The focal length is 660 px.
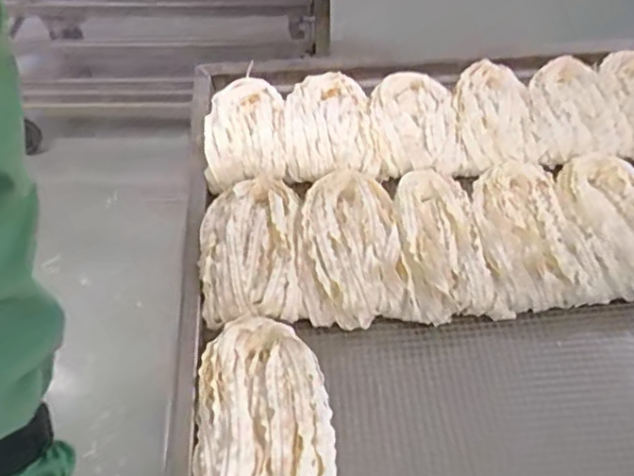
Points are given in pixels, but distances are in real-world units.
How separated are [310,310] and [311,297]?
1.0 cm

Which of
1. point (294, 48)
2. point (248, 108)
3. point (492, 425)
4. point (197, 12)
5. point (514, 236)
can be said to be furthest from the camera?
point (197, 12)

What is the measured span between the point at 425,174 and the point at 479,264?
113 millimetres

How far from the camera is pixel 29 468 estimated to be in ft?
1.111

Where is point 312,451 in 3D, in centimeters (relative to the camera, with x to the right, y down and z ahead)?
(-0.3, 13.9, 43.0)

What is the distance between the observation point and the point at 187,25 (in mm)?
1550

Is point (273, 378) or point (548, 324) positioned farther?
point (548, 324)

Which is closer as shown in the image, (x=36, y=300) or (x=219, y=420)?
(x=36, y=300)

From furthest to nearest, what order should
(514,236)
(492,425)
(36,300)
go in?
1. (514,236)
2. (492,425)
3. (36,300)

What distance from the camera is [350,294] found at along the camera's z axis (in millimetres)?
506

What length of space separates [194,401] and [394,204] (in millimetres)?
236

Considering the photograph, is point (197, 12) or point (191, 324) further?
point (197, 12)

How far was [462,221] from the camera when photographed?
22.12 inches

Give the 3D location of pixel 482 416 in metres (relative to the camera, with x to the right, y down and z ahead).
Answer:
(0.121, 0.130, 0.487)

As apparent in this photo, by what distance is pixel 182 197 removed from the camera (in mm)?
1436

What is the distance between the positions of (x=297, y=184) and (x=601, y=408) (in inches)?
12.01

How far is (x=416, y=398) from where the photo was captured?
1.607 ft

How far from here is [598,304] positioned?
0.525 metres

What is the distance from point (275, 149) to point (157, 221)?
2.906 feet

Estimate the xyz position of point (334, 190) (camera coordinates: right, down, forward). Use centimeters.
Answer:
(1.5, -4.2, 58.6)

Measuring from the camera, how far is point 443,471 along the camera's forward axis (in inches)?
17.97

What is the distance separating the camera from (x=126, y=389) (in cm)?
137.1

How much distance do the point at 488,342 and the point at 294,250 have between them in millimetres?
168
